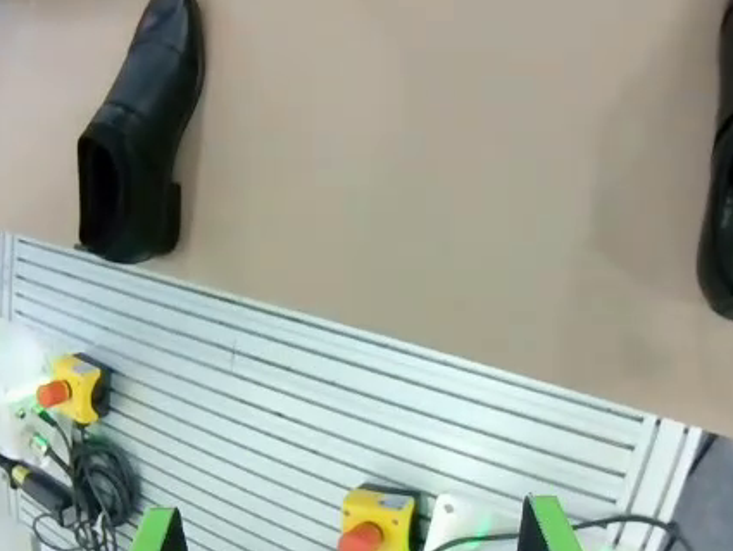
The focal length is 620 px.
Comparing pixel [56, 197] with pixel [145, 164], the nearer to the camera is pixel [145, 164].
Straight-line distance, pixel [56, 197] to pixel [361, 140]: 39.7 cm.
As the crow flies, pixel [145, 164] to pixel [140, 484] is 54.4 cm.
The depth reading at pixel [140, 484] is 85.7 cm.
